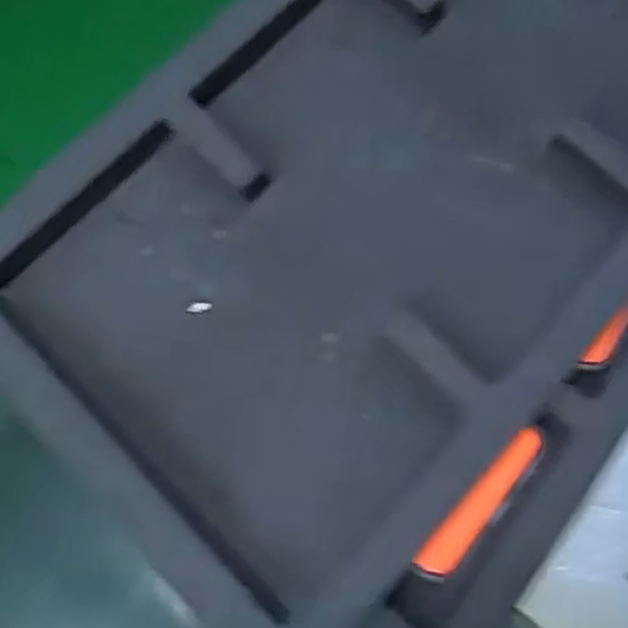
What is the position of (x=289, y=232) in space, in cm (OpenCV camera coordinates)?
(-1.1, -3.7, 33.8)

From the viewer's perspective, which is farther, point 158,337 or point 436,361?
point 158,337

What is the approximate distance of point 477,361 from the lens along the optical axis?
30.8 cm

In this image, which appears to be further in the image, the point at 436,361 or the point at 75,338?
the point at 75,338

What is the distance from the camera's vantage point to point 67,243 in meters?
0.357

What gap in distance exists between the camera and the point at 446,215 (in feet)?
1.090

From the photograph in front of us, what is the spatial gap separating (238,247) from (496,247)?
114 millimetres

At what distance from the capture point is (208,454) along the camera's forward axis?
33.4 centimetres

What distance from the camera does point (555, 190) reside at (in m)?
0.320

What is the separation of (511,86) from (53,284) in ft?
0.740

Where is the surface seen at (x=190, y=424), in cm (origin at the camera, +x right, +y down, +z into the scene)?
(-5.0, 4.4, 33.8)

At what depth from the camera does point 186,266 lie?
1.137 feet

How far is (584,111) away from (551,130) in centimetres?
1.8

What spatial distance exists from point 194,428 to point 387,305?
0.095 m

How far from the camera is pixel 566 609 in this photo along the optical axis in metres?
0.409

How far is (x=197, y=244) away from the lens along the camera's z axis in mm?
347

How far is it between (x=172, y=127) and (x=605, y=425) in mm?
229

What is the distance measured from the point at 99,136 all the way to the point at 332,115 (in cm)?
10.2

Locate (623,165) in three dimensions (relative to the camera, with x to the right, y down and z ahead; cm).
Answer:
(13.5, -6.4, 31.2)

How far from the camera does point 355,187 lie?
0.340m

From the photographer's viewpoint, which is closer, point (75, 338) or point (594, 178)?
point (594, 178)
